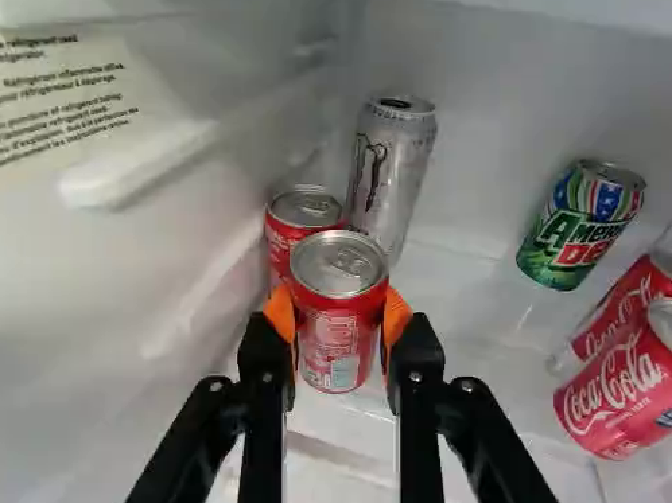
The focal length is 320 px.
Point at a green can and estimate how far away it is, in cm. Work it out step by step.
Pixel: (581, 223)
Endpoints: (540, 283), (618, 165)
Apparent size = sqrt((618 - 540)^2 + (283 - 165)^2) = 141 px
Real size: about 12.7 cm
Distance from the camera = focal length * real size / apparent size = 320 * 12.7 / 141 = 28.8 cm
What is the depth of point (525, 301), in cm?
40.8
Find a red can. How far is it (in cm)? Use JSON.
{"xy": [340, 301], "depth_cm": 14.0}
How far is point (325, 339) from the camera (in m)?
0.154
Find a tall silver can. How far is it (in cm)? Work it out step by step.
Pixel: (395, 162)
Endpoints: (352, 168), (420, 185)
Apparent size = sqrt((420 - 352)^2 + (185 - 168)^2) = 70 px
Real size: about 6.0 cm
Distance from the camera = focal length * real size / apparent size = 320 * 6.0 / 70 = 27.4 cm
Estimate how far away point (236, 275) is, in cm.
21.4
